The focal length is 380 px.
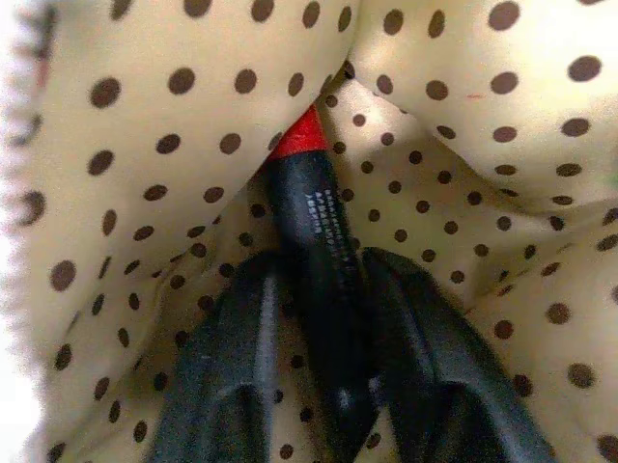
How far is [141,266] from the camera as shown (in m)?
0.08

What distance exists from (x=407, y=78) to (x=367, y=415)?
8.0 cm

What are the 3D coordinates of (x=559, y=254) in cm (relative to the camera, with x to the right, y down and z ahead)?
(5.7, 0.5, 8.4)

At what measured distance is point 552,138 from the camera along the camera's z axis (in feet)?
0.23

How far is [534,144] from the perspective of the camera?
0.07 metres

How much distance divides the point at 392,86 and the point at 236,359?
7.1 centimetres

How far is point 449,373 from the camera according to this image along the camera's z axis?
62 mm

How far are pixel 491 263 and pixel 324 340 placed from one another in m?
0.05

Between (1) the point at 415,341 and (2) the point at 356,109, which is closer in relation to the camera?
(1) the point at 415,341

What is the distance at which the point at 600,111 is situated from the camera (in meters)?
0.07

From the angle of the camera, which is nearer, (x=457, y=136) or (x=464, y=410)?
(x=464, y=410)

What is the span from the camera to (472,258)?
10.5cm

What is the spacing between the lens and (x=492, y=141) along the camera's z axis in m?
0.08

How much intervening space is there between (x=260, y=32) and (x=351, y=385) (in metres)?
0.08

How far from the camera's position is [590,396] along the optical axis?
66mm

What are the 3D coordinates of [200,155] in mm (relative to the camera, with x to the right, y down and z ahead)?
(-19, -14, 70)

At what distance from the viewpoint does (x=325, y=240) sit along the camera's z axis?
0.09 meters

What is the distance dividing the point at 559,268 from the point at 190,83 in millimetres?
80

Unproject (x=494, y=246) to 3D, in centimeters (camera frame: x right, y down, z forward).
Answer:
(5.1, 0.4, 10.2)

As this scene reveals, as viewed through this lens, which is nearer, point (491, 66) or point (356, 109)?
point (491, 66)
